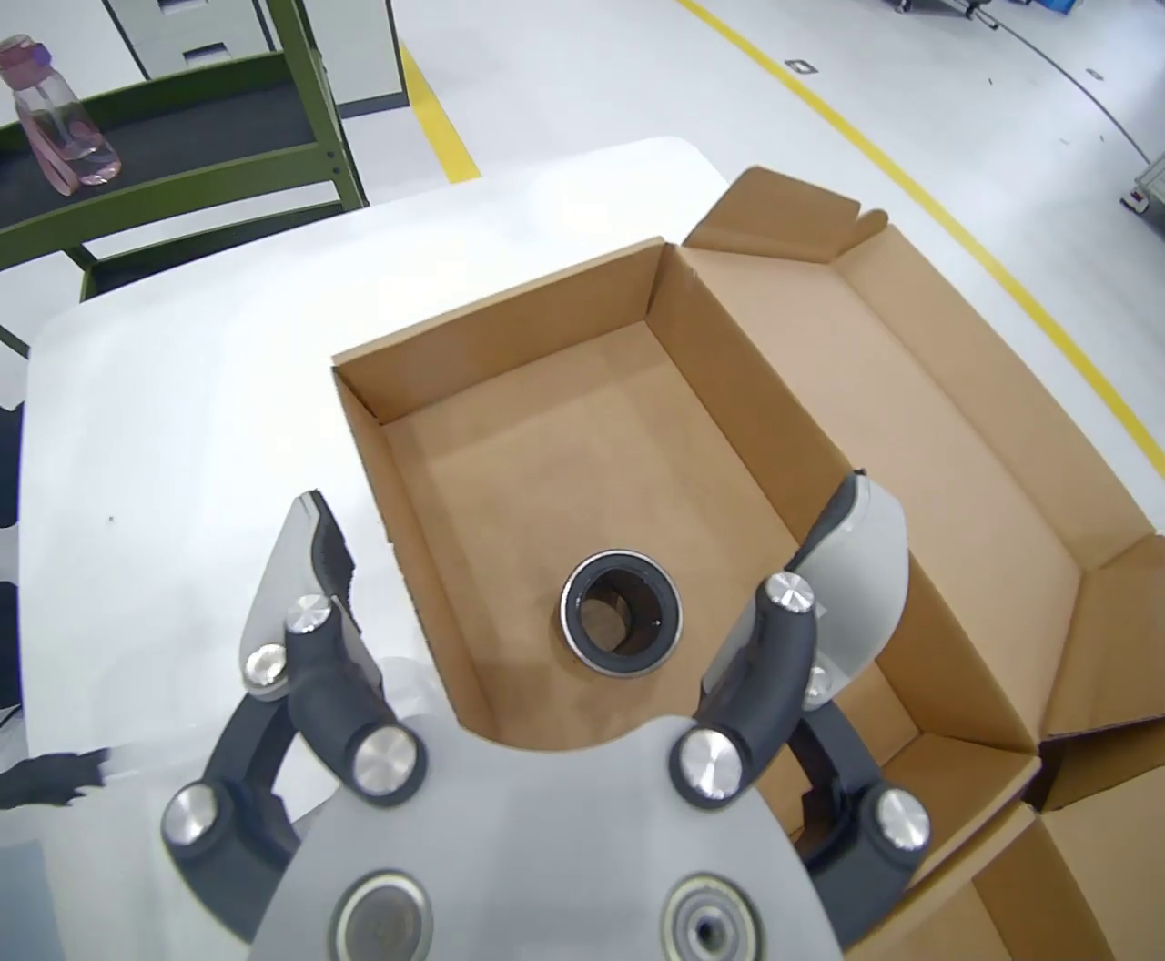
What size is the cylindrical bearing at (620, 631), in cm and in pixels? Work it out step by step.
Physical size ≈ 5.0 cm
Endpoints: (620, 550), (620, 677)
Size in pixels = 677 - 550 = 127 px
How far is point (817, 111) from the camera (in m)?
1.467
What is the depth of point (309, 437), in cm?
28.5
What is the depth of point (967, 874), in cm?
14.2
